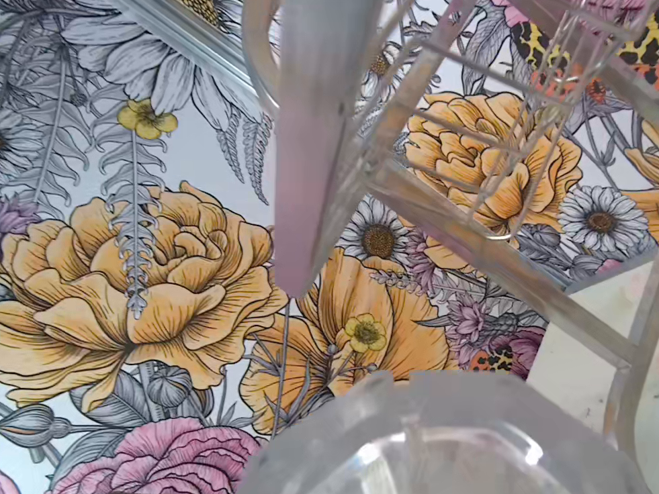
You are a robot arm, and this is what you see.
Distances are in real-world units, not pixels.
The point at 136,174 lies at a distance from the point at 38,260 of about 15.6 cm.
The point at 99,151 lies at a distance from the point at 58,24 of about 17.8 cm.
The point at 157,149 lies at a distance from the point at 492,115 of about 47.3 cm.
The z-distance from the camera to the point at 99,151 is 73.6 cm.
